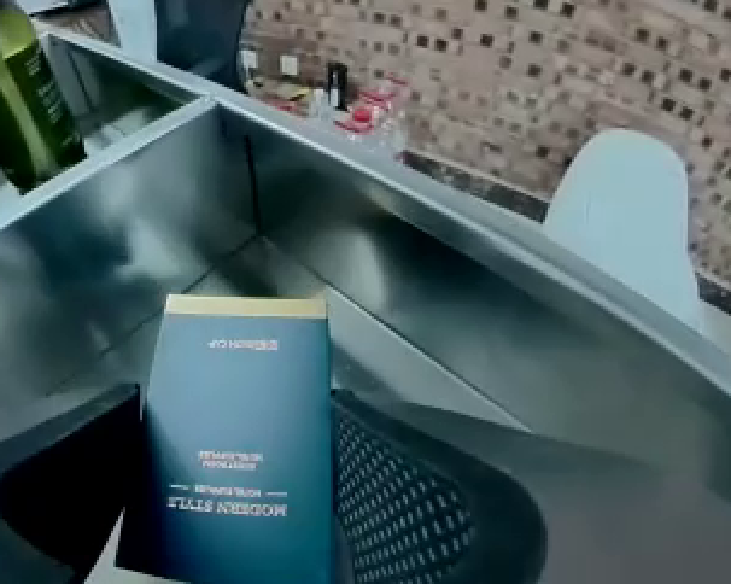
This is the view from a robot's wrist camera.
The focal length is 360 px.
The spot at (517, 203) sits 200.3 centimeters from the camera.
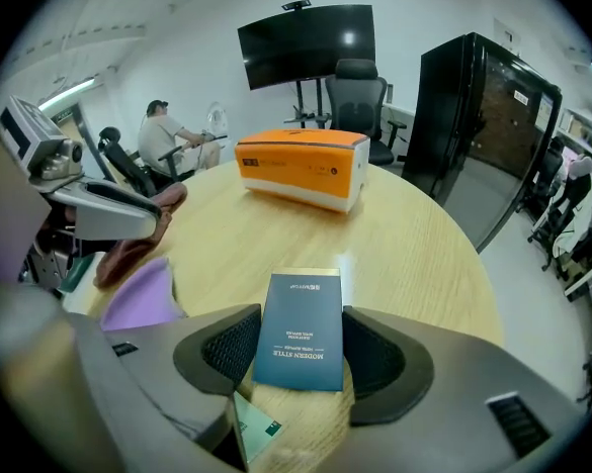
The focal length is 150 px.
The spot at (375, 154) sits 124.9 centimeters from the camera.
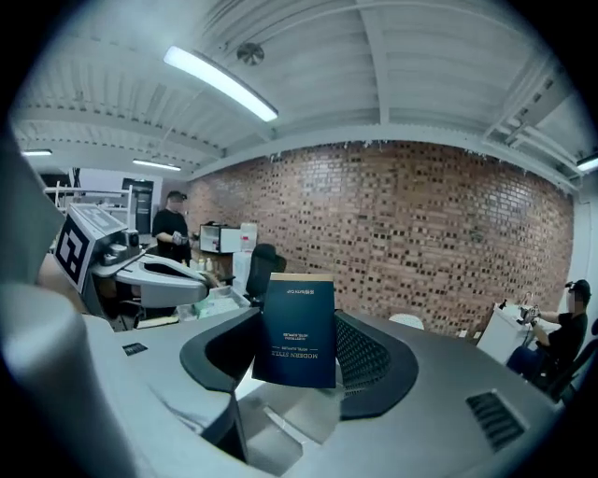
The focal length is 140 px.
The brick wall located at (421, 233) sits 137.7 centimeters from the camera.
